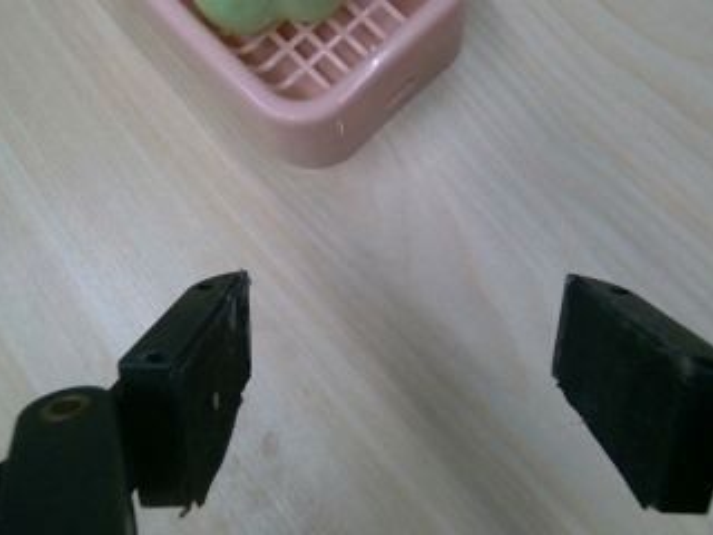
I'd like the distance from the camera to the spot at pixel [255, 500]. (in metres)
0.159
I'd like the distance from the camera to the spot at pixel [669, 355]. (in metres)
0.068
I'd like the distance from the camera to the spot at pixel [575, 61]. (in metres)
0.175
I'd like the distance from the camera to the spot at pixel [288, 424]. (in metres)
0.162
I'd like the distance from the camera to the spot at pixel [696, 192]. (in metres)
0.166
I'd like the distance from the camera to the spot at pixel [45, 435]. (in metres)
0.059
